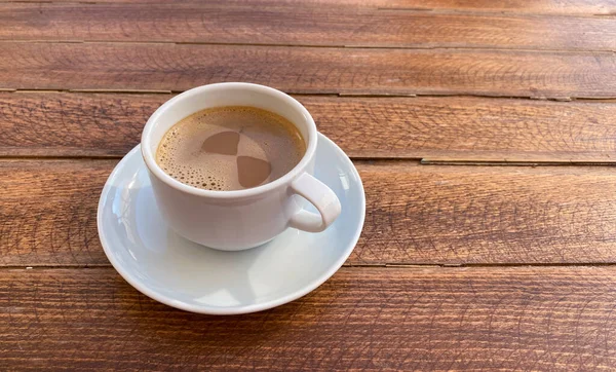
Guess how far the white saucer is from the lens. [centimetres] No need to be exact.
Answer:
about 44cm
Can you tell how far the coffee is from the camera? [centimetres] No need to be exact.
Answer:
about 48cm
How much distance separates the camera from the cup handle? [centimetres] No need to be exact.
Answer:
about 42cm
